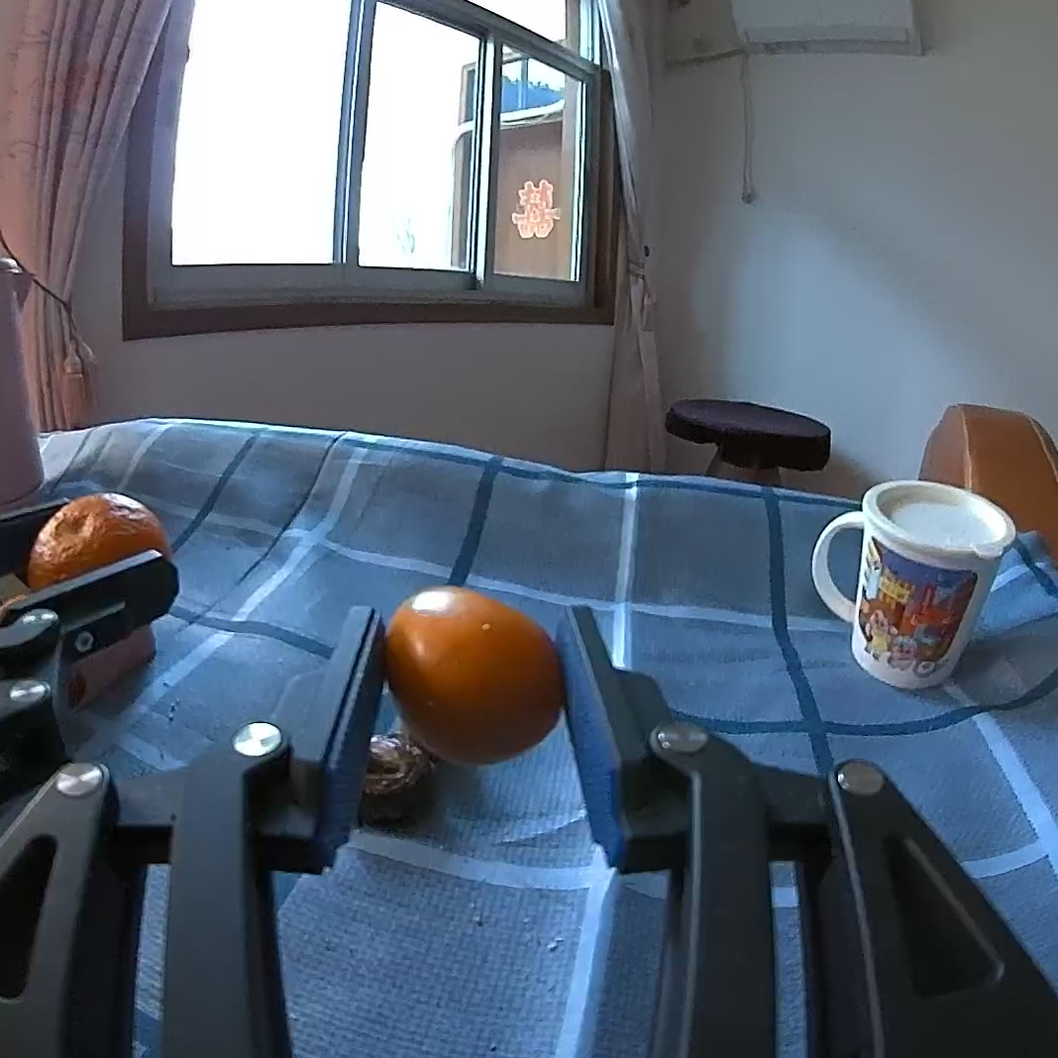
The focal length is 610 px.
Q: the smooth orange fruit at (473, 675) how wide
A: My estimate is 3.2 centimeters.
Q: Depth to the mug at (914, 594), please.
A: The depth is 24.2 centimeters.
Q: I need the actual distance from the mug at (914, 594) to the smooth orange fruit at (473, 675), not the on-screen one.
A: Just about 26.9 centimeters.
